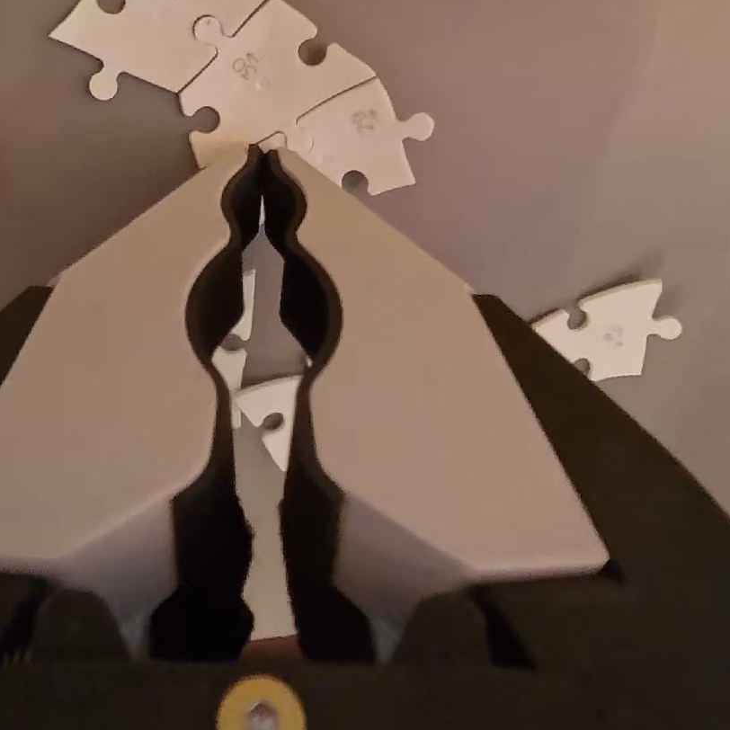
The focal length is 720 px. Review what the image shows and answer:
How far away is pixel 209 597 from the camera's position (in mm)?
194

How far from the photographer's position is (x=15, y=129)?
133mm

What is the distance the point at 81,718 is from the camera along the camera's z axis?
5.3 cm

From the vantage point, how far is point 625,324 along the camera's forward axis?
187 millimetres

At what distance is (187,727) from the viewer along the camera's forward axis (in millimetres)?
54
